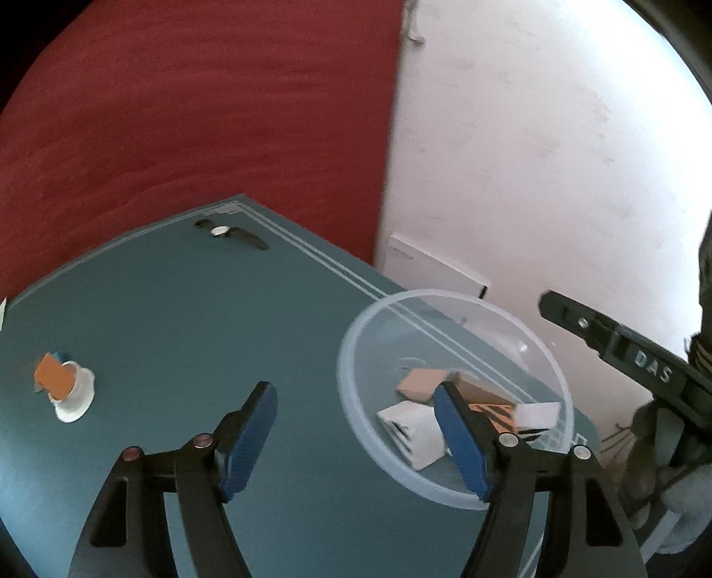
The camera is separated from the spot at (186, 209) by 47 centimeters.
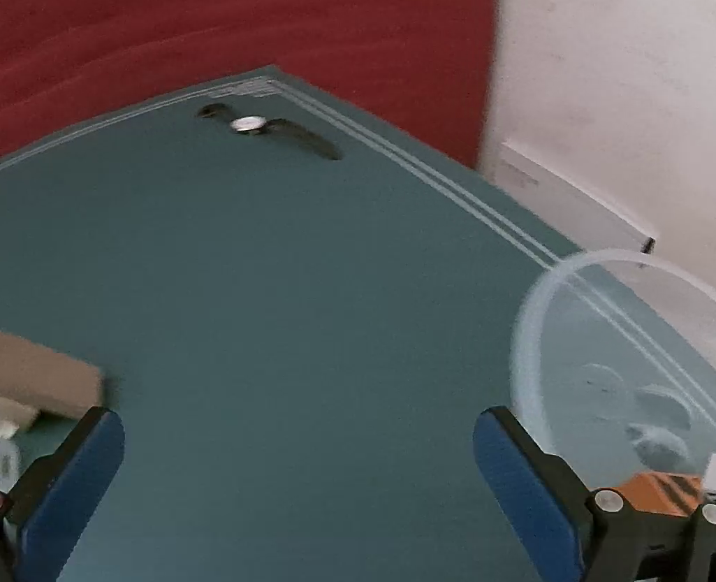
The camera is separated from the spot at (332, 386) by 21 centimeters.
